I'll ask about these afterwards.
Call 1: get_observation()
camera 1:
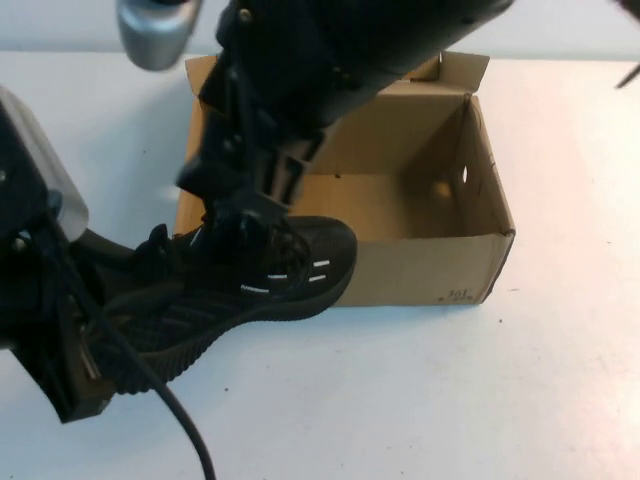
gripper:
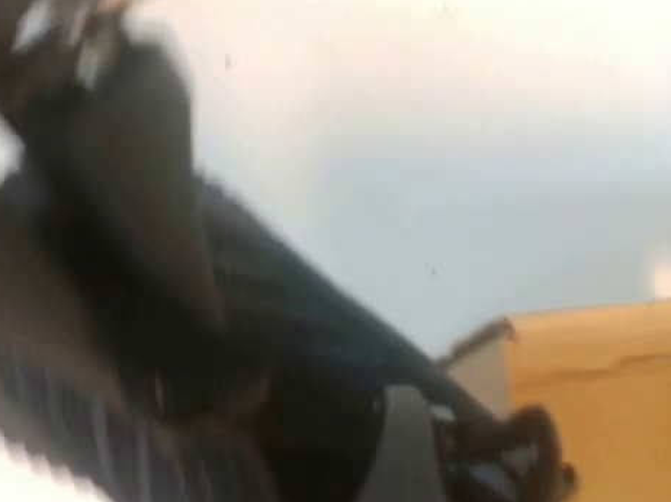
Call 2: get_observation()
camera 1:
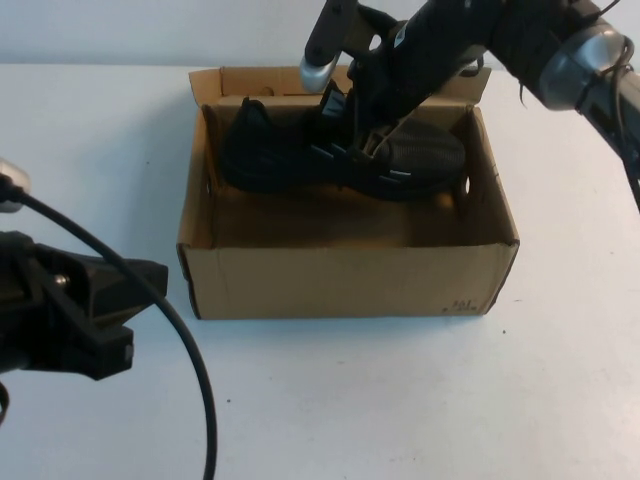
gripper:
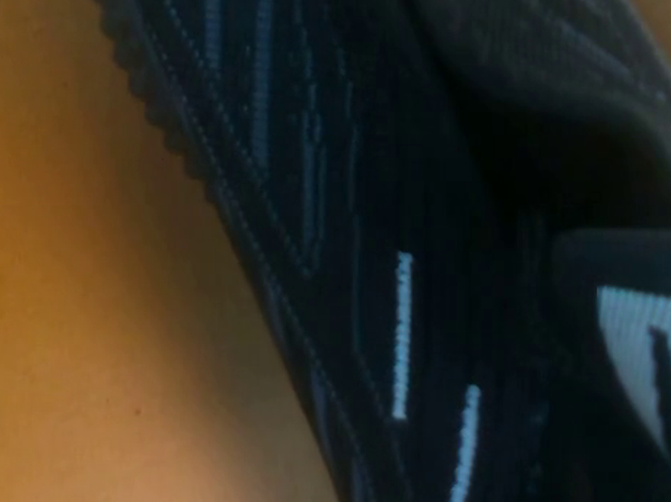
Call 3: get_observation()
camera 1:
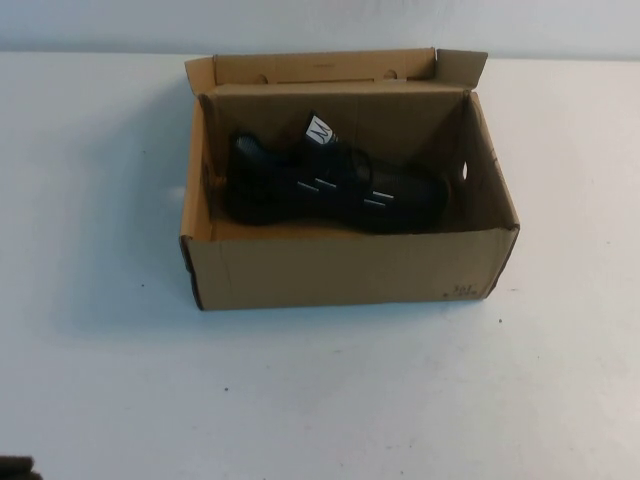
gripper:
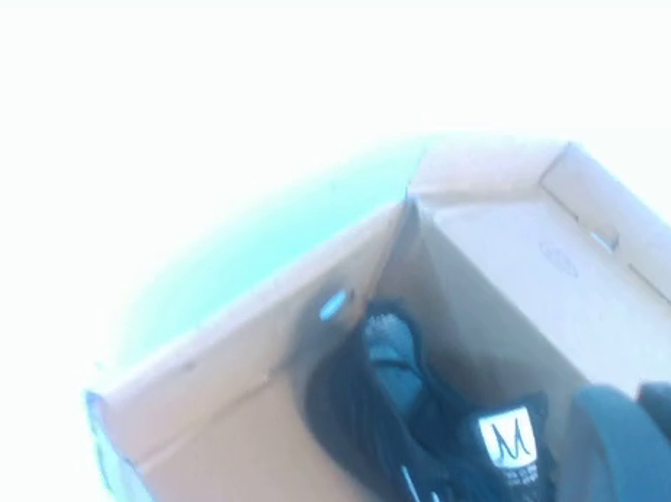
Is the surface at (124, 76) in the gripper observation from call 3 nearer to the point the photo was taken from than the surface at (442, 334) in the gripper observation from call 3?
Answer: No
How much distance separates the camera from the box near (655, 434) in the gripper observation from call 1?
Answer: Roughly 48.7 cm
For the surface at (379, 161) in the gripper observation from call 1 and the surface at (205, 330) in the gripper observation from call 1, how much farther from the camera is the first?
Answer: Roughly 35.1 cm
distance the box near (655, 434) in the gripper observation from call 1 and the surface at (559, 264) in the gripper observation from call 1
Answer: Roughly 10.7 cm
